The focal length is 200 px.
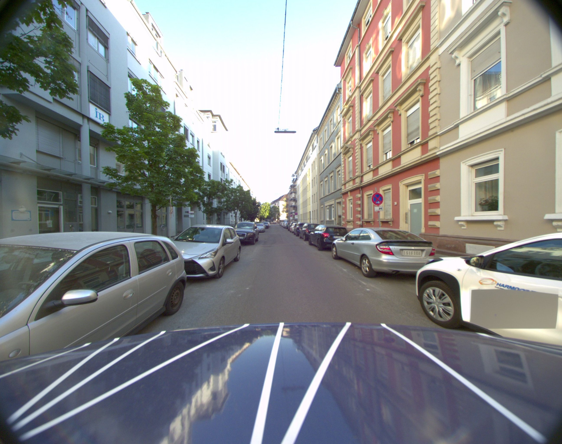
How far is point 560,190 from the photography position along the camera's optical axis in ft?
15.3

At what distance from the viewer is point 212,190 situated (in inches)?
627

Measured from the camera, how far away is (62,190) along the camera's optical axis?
9346 mm

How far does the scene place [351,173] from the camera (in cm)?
1727

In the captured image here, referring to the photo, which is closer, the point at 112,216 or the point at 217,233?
the point at 217,233

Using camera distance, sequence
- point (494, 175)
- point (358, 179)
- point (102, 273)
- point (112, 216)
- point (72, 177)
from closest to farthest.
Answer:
point (102, 273), point (494, 175), point (72, 177), point (112, 216), point (358, 179)

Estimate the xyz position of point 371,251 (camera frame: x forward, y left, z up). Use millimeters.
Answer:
(5263, -2397, -715)

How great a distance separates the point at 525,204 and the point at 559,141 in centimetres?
158

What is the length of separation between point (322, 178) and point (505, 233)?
2333cm

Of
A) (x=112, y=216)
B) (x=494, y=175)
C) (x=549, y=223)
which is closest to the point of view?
(x=549, y=223)

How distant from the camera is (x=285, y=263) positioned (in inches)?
312

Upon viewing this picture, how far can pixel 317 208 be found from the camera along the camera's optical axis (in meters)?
30.4

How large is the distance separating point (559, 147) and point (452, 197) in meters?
2.95

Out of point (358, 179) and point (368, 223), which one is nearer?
point (368, 223)

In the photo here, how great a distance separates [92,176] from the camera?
1089 centimetres

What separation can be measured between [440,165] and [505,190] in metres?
2.67

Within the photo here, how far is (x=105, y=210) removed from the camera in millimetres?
11546

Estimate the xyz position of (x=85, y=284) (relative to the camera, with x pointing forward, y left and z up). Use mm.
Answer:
(2030, 2019, -618)

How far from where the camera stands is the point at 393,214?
1133 centimetres

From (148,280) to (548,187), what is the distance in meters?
8.92

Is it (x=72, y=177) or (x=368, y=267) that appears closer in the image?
(x=368, y=267)

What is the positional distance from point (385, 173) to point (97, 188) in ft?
51.6

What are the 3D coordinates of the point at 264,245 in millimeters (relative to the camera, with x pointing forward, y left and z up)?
(14221, 1254, -1552)
